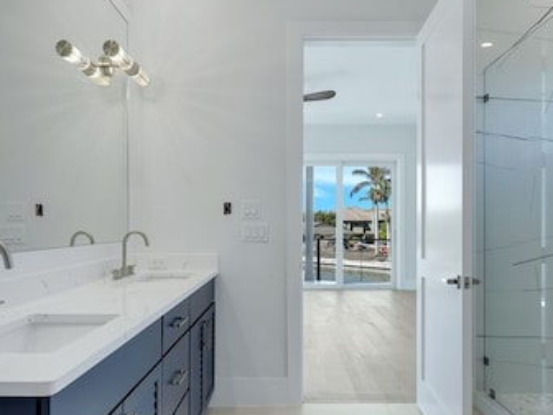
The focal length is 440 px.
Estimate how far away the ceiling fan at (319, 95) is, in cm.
488.3
